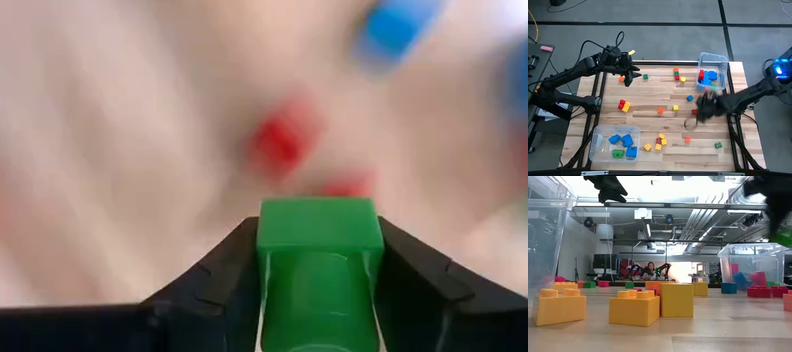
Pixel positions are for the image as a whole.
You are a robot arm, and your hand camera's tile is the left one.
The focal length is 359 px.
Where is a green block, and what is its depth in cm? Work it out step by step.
Position in the image: (319, 264)
Endpoints: (260, 283), (376, 283)
Span in the image = 376 - 260 = 116 px
Real span ≈ 2.9 cm
Distance = focal length × real span / span in the image = 359 × 2.9 / 116 = 9.0 cm
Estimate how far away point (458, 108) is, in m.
0.255
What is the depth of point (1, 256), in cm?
20.1
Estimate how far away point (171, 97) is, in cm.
21.6
